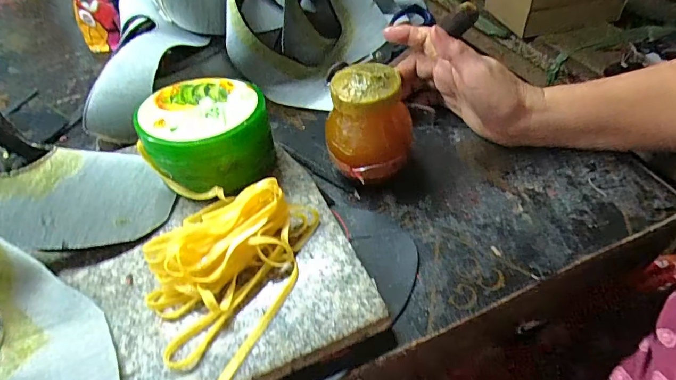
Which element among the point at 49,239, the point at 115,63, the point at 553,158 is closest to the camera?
the point at 49,239

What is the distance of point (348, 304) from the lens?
10.27 inches

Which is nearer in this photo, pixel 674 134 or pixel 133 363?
pixel 133 363

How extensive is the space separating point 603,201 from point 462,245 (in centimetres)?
12.0

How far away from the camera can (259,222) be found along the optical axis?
28.1cm

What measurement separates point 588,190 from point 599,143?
43 mm

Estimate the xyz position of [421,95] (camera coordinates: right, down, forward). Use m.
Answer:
(0.085, -0.097, 0.408)

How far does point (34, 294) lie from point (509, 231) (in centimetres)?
34.2

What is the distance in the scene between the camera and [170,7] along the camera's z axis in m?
0.422

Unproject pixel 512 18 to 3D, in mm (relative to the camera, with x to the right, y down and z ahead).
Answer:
(519, -511, 1196)

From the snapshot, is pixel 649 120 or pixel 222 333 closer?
pixel 222 333

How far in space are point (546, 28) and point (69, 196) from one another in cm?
107.2

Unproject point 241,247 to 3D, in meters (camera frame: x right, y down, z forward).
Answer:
(-0.065, 0.038, 0.270)

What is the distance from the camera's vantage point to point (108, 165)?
13.43 inches

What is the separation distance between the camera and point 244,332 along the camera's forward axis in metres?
0.256

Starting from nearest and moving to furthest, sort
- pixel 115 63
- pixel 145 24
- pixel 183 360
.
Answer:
pixel 183 360 < pixel 115 63 < pixel 145 24

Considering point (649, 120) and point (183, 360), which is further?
point (649, 120)

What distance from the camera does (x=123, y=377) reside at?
0.242 metres

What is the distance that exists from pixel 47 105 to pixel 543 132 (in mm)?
578

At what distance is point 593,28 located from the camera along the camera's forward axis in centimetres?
103.1

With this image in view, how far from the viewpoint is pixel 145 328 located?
26.5 centimetres

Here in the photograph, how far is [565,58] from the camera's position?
913mm

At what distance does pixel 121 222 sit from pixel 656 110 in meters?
0.425
